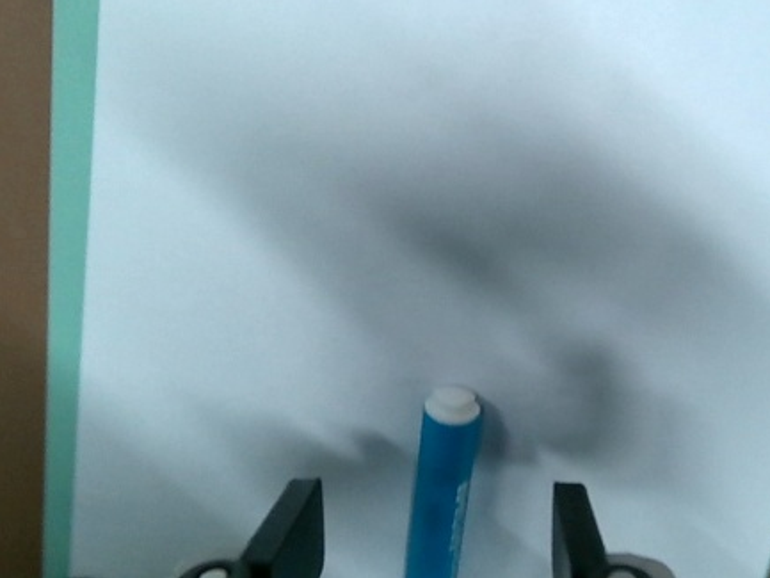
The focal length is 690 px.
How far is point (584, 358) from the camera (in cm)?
19.0
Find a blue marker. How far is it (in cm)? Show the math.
Position in the image: (452, 413)
Endpoints: (410, 538), (459, 543)
Size in the image = √((459 - 410)² + (543 - 538)²) = 49 px
Physical size ≈ 1.4 cm
Depth = focal length · physical size / size in the image = 690 · 1.4 / 49 = 19.7 cm
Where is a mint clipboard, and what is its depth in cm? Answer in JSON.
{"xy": [73, 111], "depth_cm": 18.4}
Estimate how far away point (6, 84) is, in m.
0.18
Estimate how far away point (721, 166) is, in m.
0.18
